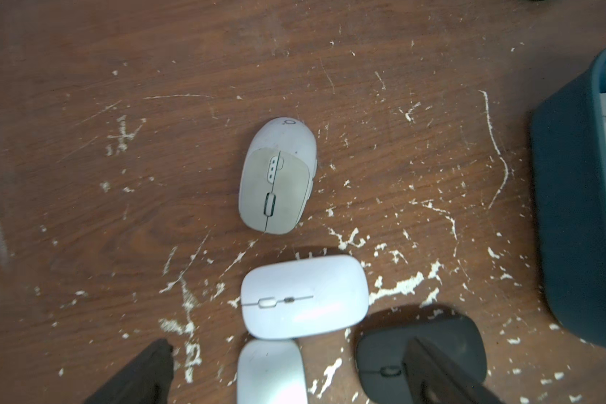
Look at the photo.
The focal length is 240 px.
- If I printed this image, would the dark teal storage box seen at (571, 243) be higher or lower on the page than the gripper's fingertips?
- higher
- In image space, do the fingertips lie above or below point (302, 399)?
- above
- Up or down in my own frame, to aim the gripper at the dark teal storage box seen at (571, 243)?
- down
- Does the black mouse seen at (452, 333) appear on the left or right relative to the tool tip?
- right
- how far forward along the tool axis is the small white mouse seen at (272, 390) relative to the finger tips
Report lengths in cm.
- 4.7 cm
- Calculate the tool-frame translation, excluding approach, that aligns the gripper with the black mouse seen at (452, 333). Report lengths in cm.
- right 13.8 cm, down 8.4 cm
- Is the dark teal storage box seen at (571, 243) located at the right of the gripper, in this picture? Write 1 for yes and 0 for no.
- 1
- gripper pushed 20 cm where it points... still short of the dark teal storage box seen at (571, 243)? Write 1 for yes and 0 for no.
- 0
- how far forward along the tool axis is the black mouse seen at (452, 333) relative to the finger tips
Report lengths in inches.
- 2.8 in
